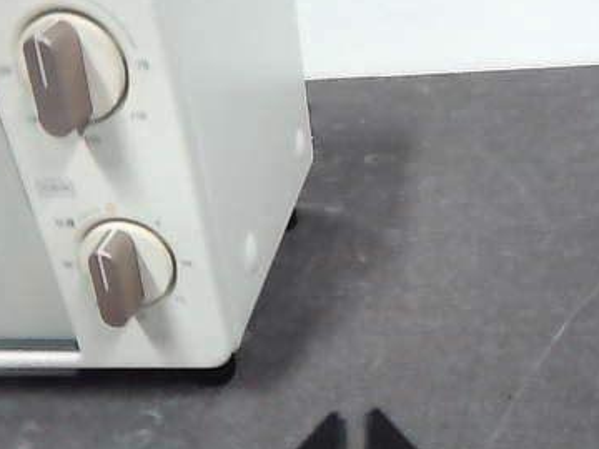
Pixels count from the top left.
Estimate how far from the lens the spot at pixel x=2, y=429 is. Use inches. Answer in a sentence.

From the lens, the spot at pixel x=2, y=429 is about 13.0 inches away.

What is the true 3D distance from the spot at pixel x=311, y=236 to the spot at pixel x=135, y=310, in inches? Answer in a sentence.

The Euclidean distance from the spot at pixel x=311, y=236 to the spot at pixel x=135, y=310 measures 7.2 inches.

In this image, is the spot at pixel x=311, y=236 over 11 inches away from the camera? True or false?

True

Say which is nearer to the lens: the spot at pixel x=465, y=108 or the spot at pixel x=180, y=25. Answer in a sentence.

Of the spot at pixel x=180, y=25 and the spot at pixel x=465, y=108, the one nearer the lens is the spot at pixel x=180, y=25.

Find the distance between the spot at pixel x=2, y=429 and the spot at pixel x=465, y=108. Use inches. Answer in a sentence.

Taking depth into account, the spot at pixel x=2, y=429 and the spot at pixel x=465, y=108 are 16.8 inches apart.

Is the spot at pixel x=135, y=310 farther from the camera than the spot at pixel x=418, y=233? True or false?

False

If I'm looking through this camera, how far away is the spot at pixel x=24, y=340, in inches? Answer in a sentence.

The photo places the spot at pixel x=24, y=340 at a depth of 12.6 inches.

If you stretched a string from the spot at pixel x=180, y=25 straight to the spot at pixel x=24, y=340, how long would it be, in inches? Answer in a sentence.

Measured point to point, the spot at pixel x=180, y=25 and the spot at pixel x=24, y=340 are 5.9 inches apart.

